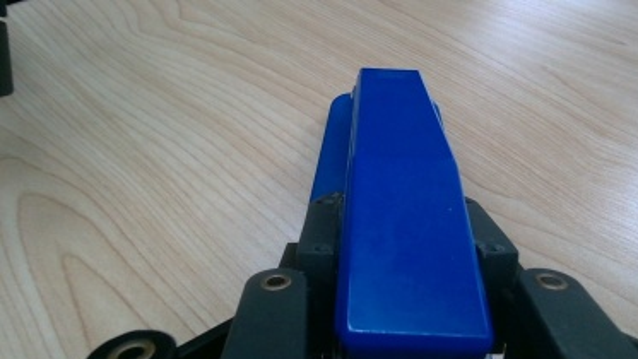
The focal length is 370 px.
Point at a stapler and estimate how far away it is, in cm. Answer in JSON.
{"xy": [397, 154], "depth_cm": 9.2}
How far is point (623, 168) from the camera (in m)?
0.158
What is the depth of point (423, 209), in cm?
7.8
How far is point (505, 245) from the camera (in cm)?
7.8
